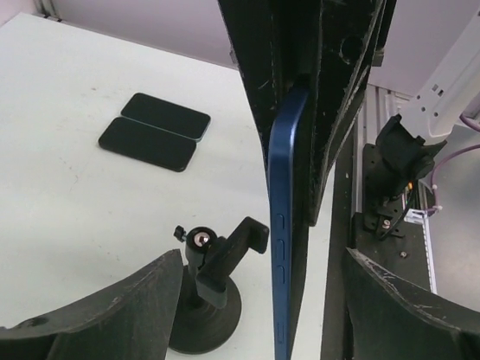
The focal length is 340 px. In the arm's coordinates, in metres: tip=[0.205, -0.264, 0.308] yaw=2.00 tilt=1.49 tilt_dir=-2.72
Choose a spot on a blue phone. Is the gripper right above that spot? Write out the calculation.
Blue phone: pixel (284, 125)
Where the gripper would land: (261, 250)
Gap right in the picture ≈ 0.002 m
Gap up in the picture ≈ 0.029 m
Picture right, in the arm's axes = (cos(yaw), sin(yaw)) = (cos(2.00), sin(2.00)) = (-0.416, 0.909)
Picture up, in the arm's axes = (-sin(yaw), cos(yaw)) = (-0.909, -0.416)
Move = gap right · picture right + gap up · picture up = 0.002 · (-0.416, 0.909) + 0.029 · (-0.909, -0.416) = (-0.027, -0.010) m
Target = tip + move = (0.205, -0.264) + (-0.027, -0.010) = (0.178, -0.274) m
Distance to move = √((-0.027)² + (-0.010)²) = 0.029 m
Lined up (within 0.02 m)? 0.029 ≥ 0.02, so no
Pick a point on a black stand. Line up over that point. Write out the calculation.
Black stand: pixel (217, 320)
Where the gripper would land: (261, 250)
Gap right in the picture ≈ -0.011 m
Gap up in the picture ≈ 0.055 m (measured in the arm's xy plane; from this camera angle, the point appears below the landing spot)
Picture right, in the arm's axes = (cos(yaw), sin(yaw)) = (cos(2.00), sin(2.00)) = (-0.416, 0.909)
Picture up, in the arm's axes = (-sin(yaw), cos(yaw)) = (-0.909, -0.416)
Move = gap right · picture right + gap up · picture up = -0.011 · (-0.416, 0.909) + 0.055 · (-0.909, -0.416) = (-0.045, -0.033) m
Target = tip + move = (0.205, -0.264) + (-0.045, -0.033) = (0.160, -0.297) m
Distance to move = √((-0.045)² + (-0.033)²) = 0.056 m
Lined up already (within 0.02 m)? 0.056 ≥ 0.02, so no
